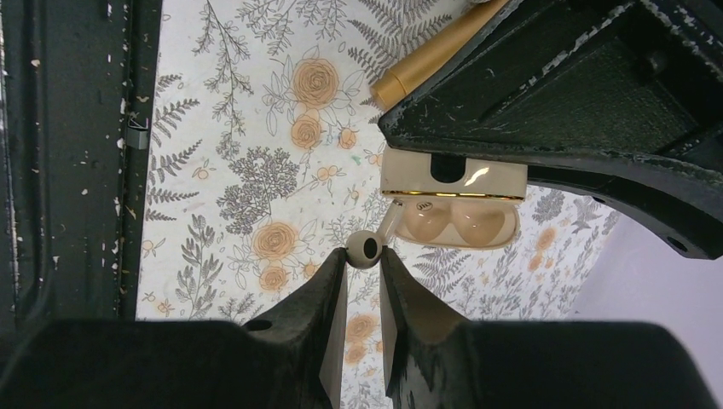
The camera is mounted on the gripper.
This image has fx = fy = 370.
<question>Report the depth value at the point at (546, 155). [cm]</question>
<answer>11.1</answer>
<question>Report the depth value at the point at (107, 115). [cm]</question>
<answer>24.6</answer>
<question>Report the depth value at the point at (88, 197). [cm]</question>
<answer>26.0</answer>
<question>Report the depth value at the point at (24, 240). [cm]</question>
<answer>25.3</answer>
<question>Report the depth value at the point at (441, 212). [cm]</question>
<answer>15.4</answer>
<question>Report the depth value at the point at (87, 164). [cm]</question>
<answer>25.2</answer>
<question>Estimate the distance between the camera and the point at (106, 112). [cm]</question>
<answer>24.5</answer>
